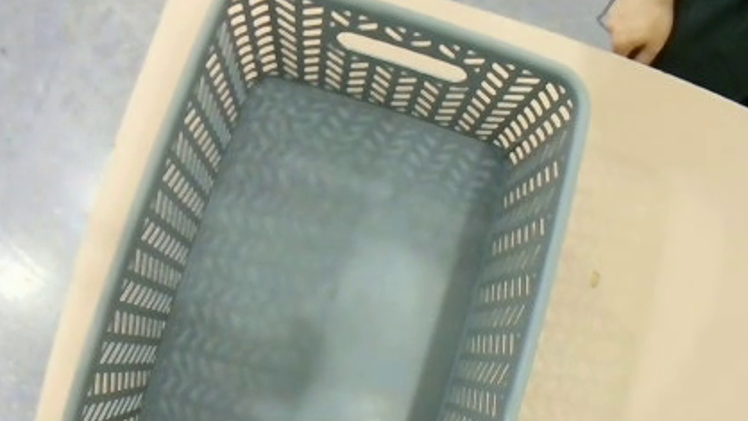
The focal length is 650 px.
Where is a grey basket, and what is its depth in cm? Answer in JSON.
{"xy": [339, 128], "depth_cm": 46.5}
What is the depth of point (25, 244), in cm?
129.4
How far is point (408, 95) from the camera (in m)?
0.439
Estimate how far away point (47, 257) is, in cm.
129.3
